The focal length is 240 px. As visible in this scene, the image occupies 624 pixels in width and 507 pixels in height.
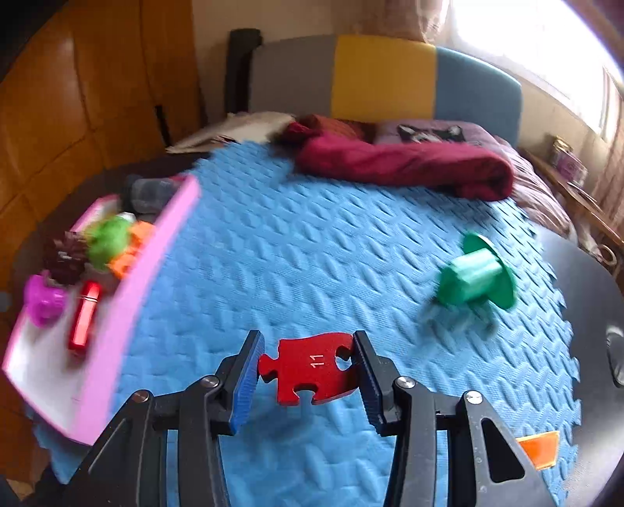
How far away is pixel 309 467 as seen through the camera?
96mm

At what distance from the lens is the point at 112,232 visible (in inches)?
6.90

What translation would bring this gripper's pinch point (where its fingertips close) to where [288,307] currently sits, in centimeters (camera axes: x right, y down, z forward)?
(-1.4, -1.2, 3.7)

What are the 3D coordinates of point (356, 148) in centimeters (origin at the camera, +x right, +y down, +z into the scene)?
(6.7, -16.8, 28.9)

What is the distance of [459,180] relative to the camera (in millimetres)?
246

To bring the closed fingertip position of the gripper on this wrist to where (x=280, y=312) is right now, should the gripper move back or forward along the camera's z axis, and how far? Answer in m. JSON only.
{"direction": "forward", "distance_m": 0.034}

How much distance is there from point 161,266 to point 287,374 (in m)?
0.167

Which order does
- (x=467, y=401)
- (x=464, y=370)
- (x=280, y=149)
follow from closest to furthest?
(x=467, y=401) < (x=464, y=370) < (x=280, y=149)

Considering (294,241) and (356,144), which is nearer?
(294,241)

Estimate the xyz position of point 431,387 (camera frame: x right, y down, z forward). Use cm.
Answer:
(7.8, 7.2, 12.3)

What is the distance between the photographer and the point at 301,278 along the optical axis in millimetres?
183

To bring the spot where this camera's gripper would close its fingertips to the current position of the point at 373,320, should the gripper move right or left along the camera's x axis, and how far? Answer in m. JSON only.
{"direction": "right", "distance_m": 0.044}

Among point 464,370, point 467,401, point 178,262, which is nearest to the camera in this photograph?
point 467,401

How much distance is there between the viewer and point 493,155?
21.1 centimetres

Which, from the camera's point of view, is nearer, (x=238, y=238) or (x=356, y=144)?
(x=238, y=238)

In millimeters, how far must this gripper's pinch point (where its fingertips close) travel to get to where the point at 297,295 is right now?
49

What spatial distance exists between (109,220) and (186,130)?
1279mm

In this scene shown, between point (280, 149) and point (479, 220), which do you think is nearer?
point (479, 220)

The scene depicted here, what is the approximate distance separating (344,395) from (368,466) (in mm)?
49

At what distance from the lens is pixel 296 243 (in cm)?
21.0

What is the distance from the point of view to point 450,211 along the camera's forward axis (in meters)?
0.249

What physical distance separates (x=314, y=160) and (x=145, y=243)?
0.714 feet

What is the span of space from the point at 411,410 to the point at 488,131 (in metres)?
0.980

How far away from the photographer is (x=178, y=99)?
92.8 cm

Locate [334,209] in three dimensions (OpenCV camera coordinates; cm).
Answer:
(2.9, -6.6, 24.5)

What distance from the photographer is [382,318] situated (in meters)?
0.158

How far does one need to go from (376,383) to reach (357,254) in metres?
0.135
